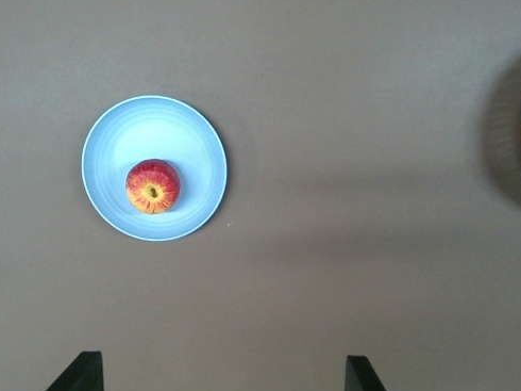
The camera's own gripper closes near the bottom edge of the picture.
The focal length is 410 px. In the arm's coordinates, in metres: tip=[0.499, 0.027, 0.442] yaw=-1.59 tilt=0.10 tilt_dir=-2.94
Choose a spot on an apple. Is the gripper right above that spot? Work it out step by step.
Apple: pixel (152, 183)
Going straight down, the gripper lands at: (237, 209)
Error right in the image ≈ -0.107 m
Error up in the image ≈ 0.046 m
Image right, in the arm's axes = (cos(yaw), sin(yaw)) = (cos(-1.59), sin(-1.59)) = (-0.019, -1.000)
Image up, in the arm's axes = (-sin(yaw), cos(yaw)) = (1.000, -0.019)
Move = error right · image right + error up · image up = -0.107 · (-0.019, -1.000) + 0.046 · (1.000, -0.019) = (0.048, 0.106) m
Goal = tip + move = (0.499, 0.027) + (0.048, 0.106) = (0.547, 0.133) m
Length of the move = √(0.048² + 0.106²) = 0.116 m
Lined up (within 0.02 m)? 0.116 ≥ 0.02, so no
